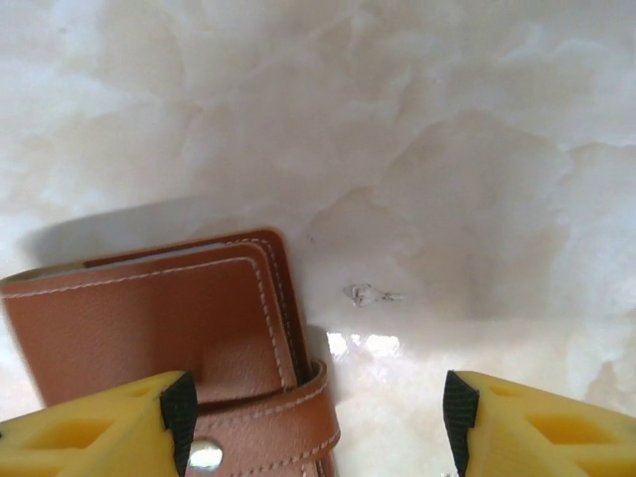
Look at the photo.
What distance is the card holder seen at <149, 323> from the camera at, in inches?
Around 3.8 in.
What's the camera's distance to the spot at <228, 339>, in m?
Close to 0.098 m.
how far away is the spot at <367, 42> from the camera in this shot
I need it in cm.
Somewhere near 9.5 cm.
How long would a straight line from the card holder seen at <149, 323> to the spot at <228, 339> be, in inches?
I get 0.8 in.
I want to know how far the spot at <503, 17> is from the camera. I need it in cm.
Estimated at 9.2 cm.
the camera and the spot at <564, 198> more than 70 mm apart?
yes
